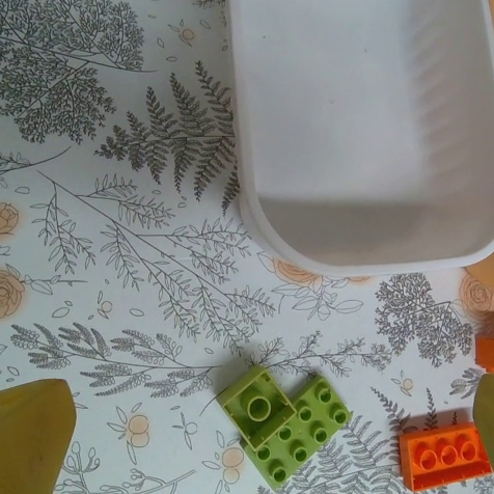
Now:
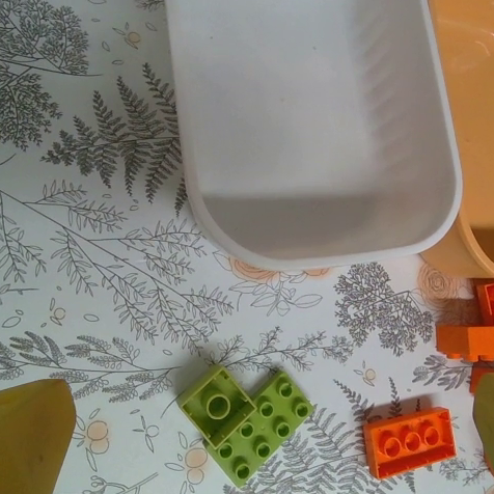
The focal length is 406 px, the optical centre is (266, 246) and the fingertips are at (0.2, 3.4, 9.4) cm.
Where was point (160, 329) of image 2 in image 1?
[203, 327]
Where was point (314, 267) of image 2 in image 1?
[358, 274]
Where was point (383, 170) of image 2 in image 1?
[430, 179]
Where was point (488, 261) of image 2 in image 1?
out of view
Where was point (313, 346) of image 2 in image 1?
[352, 352]
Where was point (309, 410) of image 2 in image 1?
[347, 417]
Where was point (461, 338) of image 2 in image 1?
out of view
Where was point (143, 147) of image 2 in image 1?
[193, 145]
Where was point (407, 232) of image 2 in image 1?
[453, 244]
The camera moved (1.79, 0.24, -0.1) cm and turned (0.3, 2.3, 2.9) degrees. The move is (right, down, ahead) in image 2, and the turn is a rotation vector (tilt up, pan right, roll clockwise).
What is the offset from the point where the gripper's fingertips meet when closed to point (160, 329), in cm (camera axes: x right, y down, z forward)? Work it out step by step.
In image 1: (203, 327)
Lens distortion: small
Without the rotation = (203, 327) rotated by (-0.3, -2.3, -2.9) degrees = (190, 333)
Shift in x = 190 - 160 = 30 px
Pixels from centre = 190 - 266 = -76 px
Depth = (focal length × move right - pixels from centre × move ahead) / shift = (406 × 1.79 - (-76) × (-0.1)) / 30 = (726.74 - 7.6) / 30 = 719.14 / 30 = 24.0 cm
Right of the camera = (x - centre x) × depth / focal length = (160 - 266) × 24.0 / 406 = -6.3 cm
Down from the camera = (y - centre y) × depth / focal length = (329 - 246) × 24.0 / 406 = 4.9 cm
From the fingertips = (right, down, depth) - fingertips = (-6.3, 4.9, 24.0) - (0.2, 3.4, 9.4) = (-6.5, 1.5, 14.6) cm
If I closed now, would that point be between the fingertips? no
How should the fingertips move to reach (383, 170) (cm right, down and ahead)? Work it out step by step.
In image 1: (430, 179)
Lens distortion: small
Without the rotation = (430, 179) rotated by (-0.3, -2.3, -2.9) degrees = (408, 174)
Shift in x = 408 - 383 = 25 px
Pixels from centre = 408 - 266 = 142 px
Depth = (focal length × move right - pixels from centre × move ahead) / shift = (406 × 1.79 - 142 × (-0.1)) / 25 = (726.74 - (-14.2)) / 25 = 740.94 / 25 = 29.6 cm
Right of the camera = (x - centre x) × depth / focal length = (383 - 266) × 29.6 / 406 = 8.5 cm
Down from the camera = (y - centre y) × depth / focal length = (170 - 246) × 29.6 / 406 = -5.5 cm
From the fingertips = (right, down, depth) - fingertips = (8.5, -5.5, 29.6) - (0.2, 3.4, 9.4) = (8.3, -8.9, 20.2) cm
If I closed now, would that point be between the fingertips? no
